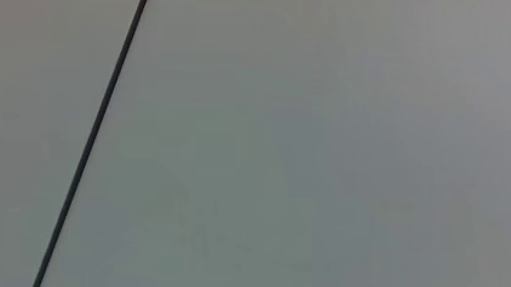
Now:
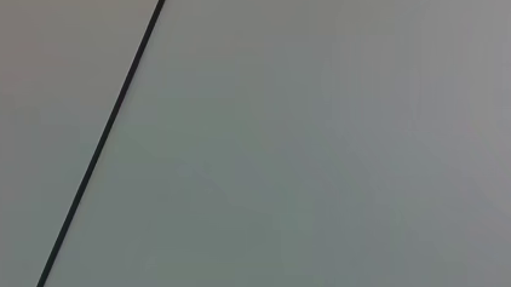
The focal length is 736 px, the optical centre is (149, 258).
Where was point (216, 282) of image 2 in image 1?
[254, 187]
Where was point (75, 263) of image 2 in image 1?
[105, 171]
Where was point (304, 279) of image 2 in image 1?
[349, 179]
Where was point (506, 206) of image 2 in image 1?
out of view
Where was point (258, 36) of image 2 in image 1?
out of view
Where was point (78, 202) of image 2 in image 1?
[105, 108]
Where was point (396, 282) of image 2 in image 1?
[450, 180]
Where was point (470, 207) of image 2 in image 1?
out of view
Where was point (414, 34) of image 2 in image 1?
out of view
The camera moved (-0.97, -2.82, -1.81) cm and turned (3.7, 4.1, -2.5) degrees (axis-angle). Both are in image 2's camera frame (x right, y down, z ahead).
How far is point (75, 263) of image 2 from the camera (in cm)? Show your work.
Same point in image 1: (105, 171)
Lens distortion: small
Without the rotation = (105, 171) rotated by (-3.7, -4.1, 2.5) degrees = (55, 215)
Shift in y = 215 - 263 = -48 px
Pixels from centre = 215 - 258 = -43 px
Depth = (focal length × move down - pixels from centre × move ahead) / shift = (736 × (-2.82) - (-43) × (-1.81)) / (-48) = (-2075.52 - 77.83) / (-48) = -2153.35 / (-48) = 44.9 cm
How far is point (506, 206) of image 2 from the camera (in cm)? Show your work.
Same point in image 1: out of view, so can't triangulate
Estimated depth ≈ 54.3 cm
